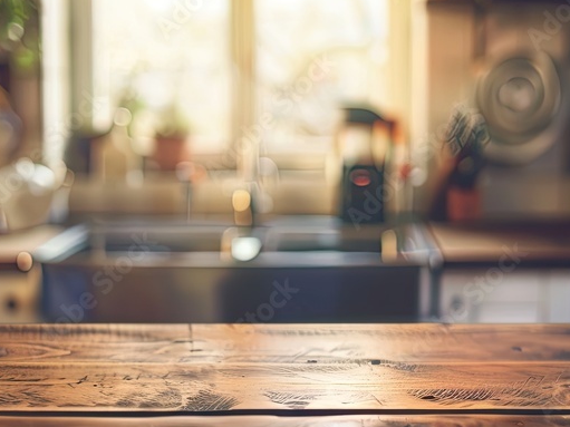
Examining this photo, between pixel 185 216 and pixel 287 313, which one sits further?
pixel 185 216

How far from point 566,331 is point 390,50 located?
1.74 metres

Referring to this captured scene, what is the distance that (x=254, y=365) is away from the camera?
1.01 meters

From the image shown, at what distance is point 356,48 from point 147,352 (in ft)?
6.16

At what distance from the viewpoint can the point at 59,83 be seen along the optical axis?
8.91 ft

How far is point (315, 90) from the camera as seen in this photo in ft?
9.10

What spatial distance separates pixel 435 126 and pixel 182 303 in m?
1.05

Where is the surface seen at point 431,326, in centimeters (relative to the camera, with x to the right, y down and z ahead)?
(21, 16, 121)

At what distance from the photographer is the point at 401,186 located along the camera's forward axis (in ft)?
8.54

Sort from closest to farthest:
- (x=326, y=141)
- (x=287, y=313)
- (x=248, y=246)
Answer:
1. (x=287, y=313)
2. (x=248, y=246)
3. (x=326, y=141)

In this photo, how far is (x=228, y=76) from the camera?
2772mm

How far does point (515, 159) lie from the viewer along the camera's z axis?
2609 mm

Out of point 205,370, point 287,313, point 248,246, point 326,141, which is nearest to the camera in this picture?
point 205,370

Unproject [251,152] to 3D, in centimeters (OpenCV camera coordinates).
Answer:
(-11, -20, 274)

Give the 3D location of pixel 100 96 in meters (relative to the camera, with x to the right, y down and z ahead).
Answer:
(-0.59, -0.37, 2.78)

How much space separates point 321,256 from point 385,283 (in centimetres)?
25

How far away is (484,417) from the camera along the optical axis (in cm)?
82

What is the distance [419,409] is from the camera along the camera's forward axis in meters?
0.84

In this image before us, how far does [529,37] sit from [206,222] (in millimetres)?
1125

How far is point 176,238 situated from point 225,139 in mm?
446

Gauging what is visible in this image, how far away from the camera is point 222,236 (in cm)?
248

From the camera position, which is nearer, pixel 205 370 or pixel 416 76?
pixel 205 370

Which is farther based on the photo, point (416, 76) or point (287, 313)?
point (416, 76)
